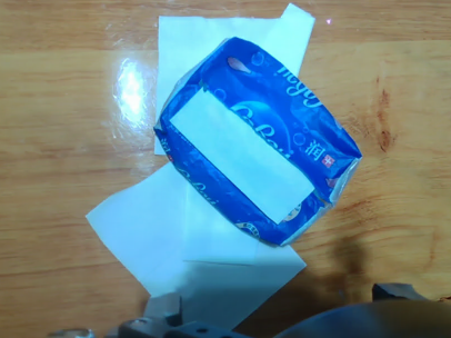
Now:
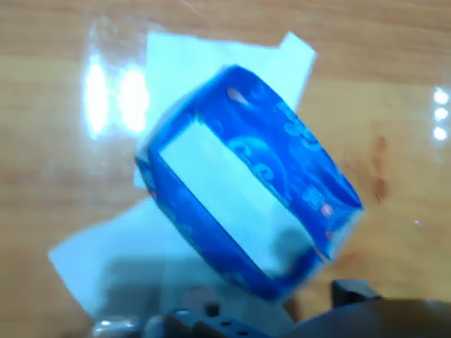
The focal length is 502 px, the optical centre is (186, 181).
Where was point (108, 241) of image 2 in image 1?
[136, 203]
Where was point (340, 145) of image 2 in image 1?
[344, 102]
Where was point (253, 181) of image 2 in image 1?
[257, 139]
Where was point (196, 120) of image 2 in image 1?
[201, 89]
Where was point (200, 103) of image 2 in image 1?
[204, 74]
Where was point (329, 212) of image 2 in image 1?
[330, 162]
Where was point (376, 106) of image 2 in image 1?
[376, 63]
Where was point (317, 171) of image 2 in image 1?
[317, 126]
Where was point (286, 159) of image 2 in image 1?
[287, 118]
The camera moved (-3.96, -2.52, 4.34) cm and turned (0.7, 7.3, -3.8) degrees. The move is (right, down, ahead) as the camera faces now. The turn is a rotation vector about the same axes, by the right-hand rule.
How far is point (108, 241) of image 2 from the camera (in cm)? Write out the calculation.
In image 1: (136, 203)
Lens distortion: small
Corrected for the turn = (136, 203) rotated by (-0.7, -7.3, 3.8) degrees = (69, 204)
Shift in x = 69 − 108 = -39 px
Pixels from centre = 69 − 186 = -117 px
Depth = (focal length × move right − pixels from centre × move ahead) / shift = (502 × (-3.96) − (-117) × 4.34) / (-39) = (-1987.92 − (-507.78)) / (-39) = -1480.14 / (-39) = 38.0 cm
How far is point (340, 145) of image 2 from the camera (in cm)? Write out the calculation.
In image 1: (344, 102)
Lens distortion: small
Corrected for the turn = (344, 102) rotated by (-0.7, -7.3, 3.8) degrees = (280, 119)
Shift in x = 280 − 340 = -60 px
Pixels from centre = 280 − 186 = 94 px
Depth = (focal length × move right − pixels from centre × move ahead) / shift = (502 × (-3.96) − 94 × 4.34) / (-60) = (-1987.92 − 407.96) / (-60) = -2395.88 / (-60) = 39.9 cm
